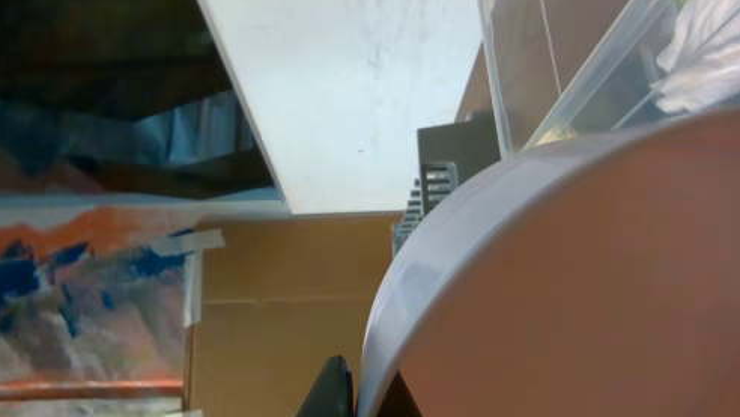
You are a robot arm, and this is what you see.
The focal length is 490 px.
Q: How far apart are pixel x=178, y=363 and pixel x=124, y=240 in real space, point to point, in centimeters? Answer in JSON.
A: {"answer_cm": 36}
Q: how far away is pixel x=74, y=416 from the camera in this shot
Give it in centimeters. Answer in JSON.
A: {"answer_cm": 113}
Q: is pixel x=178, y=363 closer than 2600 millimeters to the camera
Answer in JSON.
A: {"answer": true}
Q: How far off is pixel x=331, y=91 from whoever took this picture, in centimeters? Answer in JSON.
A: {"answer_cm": 76}
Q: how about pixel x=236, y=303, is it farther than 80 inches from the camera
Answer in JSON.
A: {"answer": false}
